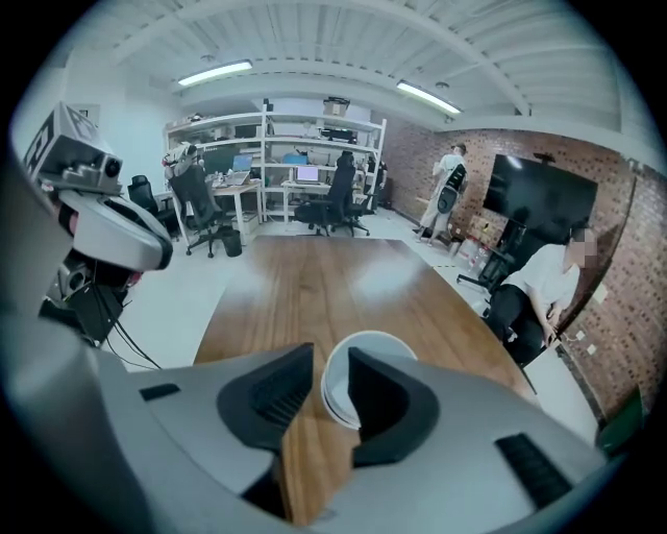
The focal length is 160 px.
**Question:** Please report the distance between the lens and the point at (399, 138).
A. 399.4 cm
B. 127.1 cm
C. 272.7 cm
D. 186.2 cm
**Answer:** A. 399.4 cm

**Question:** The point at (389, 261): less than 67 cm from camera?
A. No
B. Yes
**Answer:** B. Yes

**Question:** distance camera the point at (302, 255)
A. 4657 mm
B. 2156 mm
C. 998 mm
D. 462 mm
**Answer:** D. 462 mm

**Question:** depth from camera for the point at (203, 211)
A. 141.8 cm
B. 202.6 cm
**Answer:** A. 141.8 cm

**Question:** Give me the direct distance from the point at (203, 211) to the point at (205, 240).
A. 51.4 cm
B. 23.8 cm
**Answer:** A. 51.4 cm

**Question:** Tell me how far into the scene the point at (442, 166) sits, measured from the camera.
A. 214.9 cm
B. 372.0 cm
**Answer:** A. 214.9 cm

